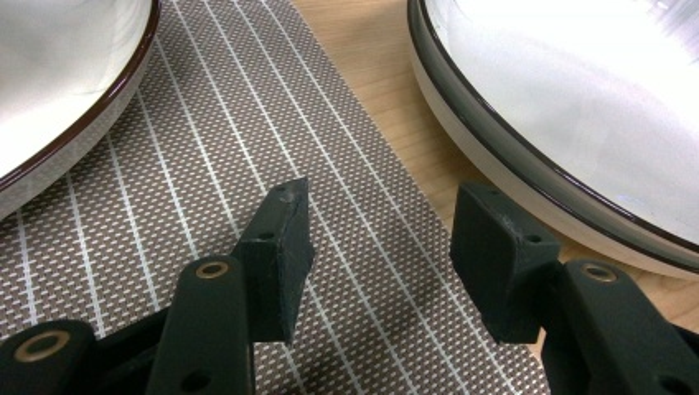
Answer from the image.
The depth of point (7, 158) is 10 cm.
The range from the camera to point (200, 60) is 14 cm.
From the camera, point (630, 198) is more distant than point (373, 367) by 3 cm.
